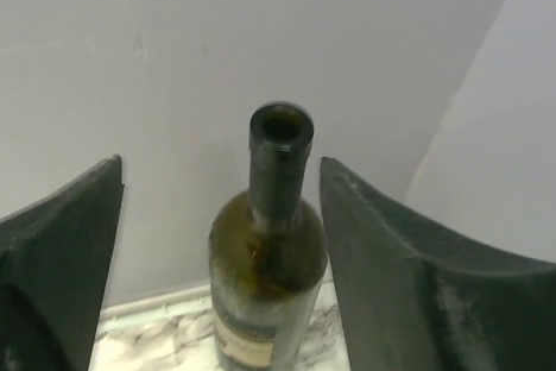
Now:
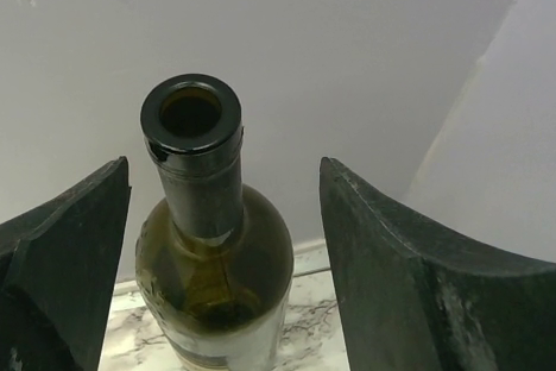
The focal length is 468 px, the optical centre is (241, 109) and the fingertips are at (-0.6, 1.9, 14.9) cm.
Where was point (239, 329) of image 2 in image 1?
[287, 300]
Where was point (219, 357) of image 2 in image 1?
[270, 326]
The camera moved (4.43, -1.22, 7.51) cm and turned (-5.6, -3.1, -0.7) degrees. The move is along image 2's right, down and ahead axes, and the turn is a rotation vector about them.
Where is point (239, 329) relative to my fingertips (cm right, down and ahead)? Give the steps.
In image 1: (287, 300)
Lens distortion: small
Without the rotation = (287, 300) rotated by (5.6, 3.1, 0.7) degrees = (309, 250)
Disparity in y = 250 - 329 = -79 px
Pixels from centre = 250 - 109 = 141 px
Depth = (focal length * move down - pixels from centre * move ahead) / disparity = (468 * (-1.22) - 141 * 7.51) / (-79) = (-570.96 - 1058.91) / (-79) = -1629.87 / (-79) = 20.6 cm
Right of the camera = (x - centre x) * depth / focal length = (239 - 241) * 20.6 / 468 = -0.1 cm
Down from the camera = (y - centre y) * depth / focal length = (329 - 109) * 20.6 / 468 = 9.7 cm
Offset = (right, down, depth) - fingertips = (-0.1, 9.7, 20.6) - (-0.6, 1.9, 14.9) = (0.5, 7.8, 5.7) cm
Would closing now pinch that exact spot? no
